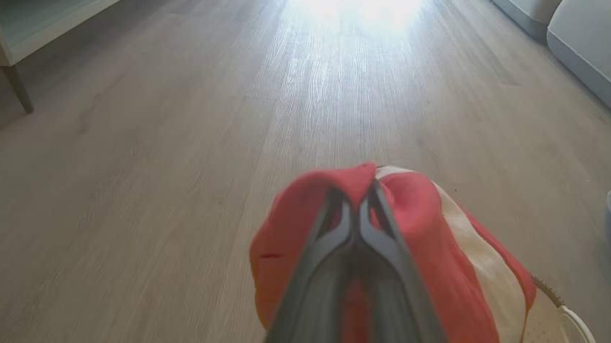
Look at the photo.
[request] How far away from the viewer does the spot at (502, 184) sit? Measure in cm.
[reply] 84.3 cm
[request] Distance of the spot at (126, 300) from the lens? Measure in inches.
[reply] 25.1 in
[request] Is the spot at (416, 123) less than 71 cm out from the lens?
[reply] nope
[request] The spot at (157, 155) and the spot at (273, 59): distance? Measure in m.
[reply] 0.590 m
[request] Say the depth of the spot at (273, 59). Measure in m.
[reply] 1.295 m
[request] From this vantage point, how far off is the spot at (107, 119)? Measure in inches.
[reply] 39.1 in
